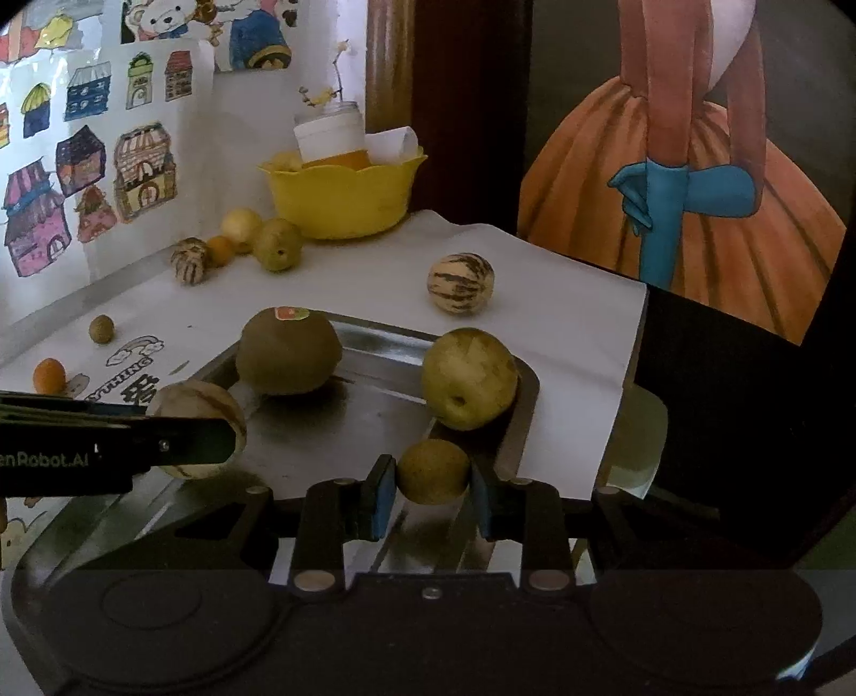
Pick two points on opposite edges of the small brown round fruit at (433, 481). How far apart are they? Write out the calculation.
Physical size ~ 2.4 cm
Edges: (433, 438), (433, 506)
Apparent size = 506 - 438 = 68 px
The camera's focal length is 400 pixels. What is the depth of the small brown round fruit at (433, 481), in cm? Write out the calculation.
Depth = focal length * physical size / apparent size = 400 * 2.4 / 68 = 14.1 cm
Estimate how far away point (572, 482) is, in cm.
18.9
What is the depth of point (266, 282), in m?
0.364
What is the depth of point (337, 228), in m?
0.420
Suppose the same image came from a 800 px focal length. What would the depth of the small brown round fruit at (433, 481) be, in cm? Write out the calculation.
Depth = focal length * physical size / apparent size = 800 * 2.4 / 68 = 28.2 cm
